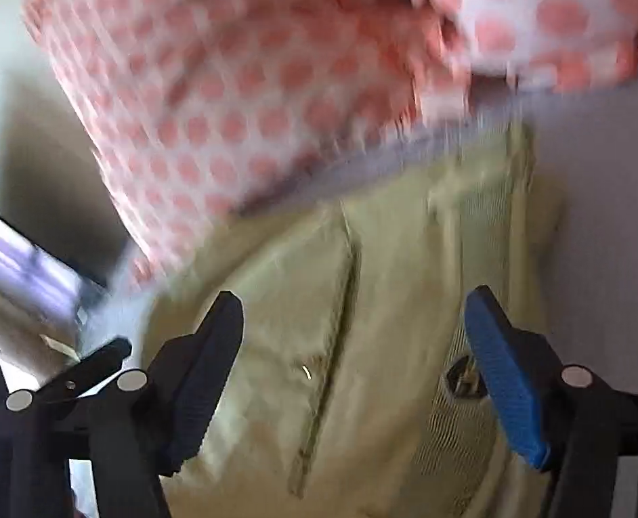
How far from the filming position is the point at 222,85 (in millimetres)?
328

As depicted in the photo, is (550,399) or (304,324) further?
(304,324)

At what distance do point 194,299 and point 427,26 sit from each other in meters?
0.275

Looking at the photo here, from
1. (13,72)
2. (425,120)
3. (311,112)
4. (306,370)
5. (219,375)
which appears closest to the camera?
(219,375)

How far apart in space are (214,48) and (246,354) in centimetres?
25.5

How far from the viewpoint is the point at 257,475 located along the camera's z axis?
7.53 inches

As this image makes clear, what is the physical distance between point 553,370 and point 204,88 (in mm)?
347

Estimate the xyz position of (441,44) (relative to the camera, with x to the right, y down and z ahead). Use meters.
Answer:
(0.082, -0.142, 0.244)

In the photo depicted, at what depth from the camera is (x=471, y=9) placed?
0.190m

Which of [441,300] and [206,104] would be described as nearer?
[441,300]

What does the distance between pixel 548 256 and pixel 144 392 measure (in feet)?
0.526

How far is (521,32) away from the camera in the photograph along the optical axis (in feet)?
0.584

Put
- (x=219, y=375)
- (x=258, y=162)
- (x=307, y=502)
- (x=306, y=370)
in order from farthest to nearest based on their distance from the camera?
(x=258, y=162) > (x=306, y=370) > (x=307, y=502) > (x=219, y=375)

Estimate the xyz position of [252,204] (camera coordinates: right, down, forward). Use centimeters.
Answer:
(-6.0, -4.9, 37.5)

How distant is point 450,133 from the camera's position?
0.245m

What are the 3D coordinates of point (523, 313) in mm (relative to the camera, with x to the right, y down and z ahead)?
(74, 22, 139)

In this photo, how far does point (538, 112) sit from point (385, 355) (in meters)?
0.154

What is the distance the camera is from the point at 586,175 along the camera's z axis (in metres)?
0.161

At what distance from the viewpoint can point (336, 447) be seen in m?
0.170

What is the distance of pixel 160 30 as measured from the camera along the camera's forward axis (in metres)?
0.328

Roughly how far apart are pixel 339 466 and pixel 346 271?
0.101m

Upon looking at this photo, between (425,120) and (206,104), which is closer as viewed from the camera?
(425,120)

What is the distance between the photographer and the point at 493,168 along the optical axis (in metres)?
0.162
